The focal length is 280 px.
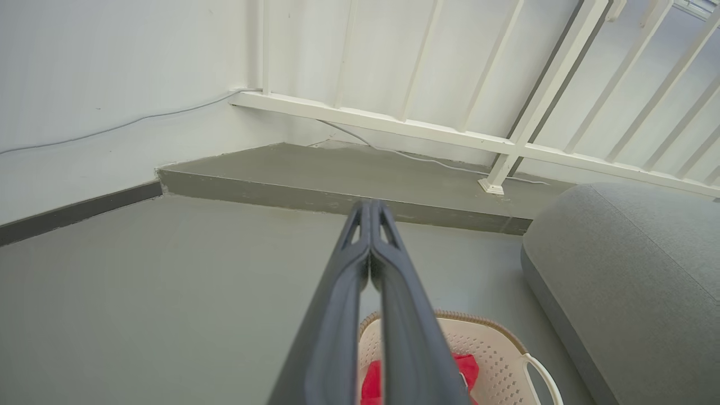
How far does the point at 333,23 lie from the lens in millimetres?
810

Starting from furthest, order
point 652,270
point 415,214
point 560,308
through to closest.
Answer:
1. point 415,214
2. point 560,308
3. point 652,270

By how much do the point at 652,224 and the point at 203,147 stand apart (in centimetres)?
98.1

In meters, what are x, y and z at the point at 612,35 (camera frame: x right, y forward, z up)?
(0.800, 0.810, 0.499)

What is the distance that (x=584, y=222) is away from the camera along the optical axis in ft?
1.750

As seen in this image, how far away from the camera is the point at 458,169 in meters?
1.018

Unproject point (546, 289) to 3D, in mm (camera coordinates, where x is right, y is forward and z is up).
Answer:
(417, 593, -213)

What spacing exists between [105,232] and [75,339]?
0.246m

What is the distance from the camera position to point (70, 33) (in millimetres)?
422

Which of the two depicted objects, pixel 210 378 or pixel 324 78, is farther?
pixel 324 78

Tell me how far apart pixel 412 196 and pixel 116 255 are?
72.4 centimetres

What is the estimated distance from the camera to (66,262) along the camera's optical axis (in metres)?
0.503

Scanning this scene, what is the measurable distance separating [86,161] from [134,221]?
158 mm

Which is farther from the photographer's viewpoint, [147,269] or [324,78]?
[324,78]

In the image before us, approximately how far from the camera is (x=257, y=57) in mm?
681

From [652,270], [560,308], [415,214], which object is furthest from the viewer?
[415,214]

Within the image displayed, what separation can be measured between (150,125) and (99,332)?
420mm

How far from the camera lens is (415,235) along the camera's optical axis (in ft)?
2.564

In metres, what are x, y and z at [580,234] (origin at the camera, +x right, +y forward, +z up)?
(0.445, 0.532, -0.082)

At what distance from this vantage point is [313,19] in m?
0.753

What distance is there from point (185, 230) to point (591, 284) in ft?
2.794

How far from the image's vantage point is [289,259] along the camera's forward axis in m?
0.631

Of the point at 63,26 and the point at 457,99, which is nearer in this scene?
the point at 63,26
